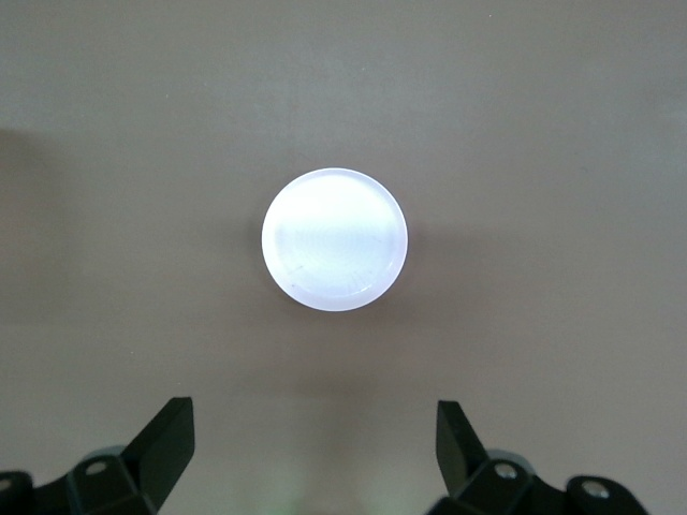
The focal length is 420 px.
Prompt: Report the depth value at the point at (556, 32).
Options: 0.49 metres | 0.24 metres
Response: 0.49 metres

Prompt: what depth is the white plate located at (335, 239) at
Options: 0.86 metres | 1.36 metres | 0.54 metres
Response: 0.54 metres

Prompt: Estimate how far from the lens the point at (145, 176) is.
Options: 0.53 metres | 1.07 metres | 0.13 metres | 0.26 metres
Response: 0.53 metres

